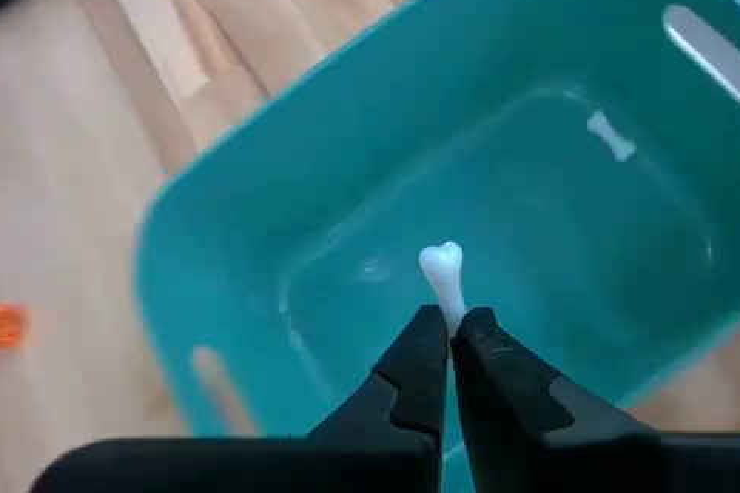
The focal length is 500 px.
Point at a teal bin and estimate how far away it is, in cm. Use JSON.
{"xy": [515, 128], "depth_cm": 22.8}
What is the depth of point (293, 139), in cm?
18.2
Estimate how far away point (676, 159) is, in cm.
20.3
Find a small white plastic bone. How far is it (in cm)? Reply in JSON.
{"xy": [597, 124], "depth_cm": 22.0}
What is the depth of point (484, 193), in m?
0.23
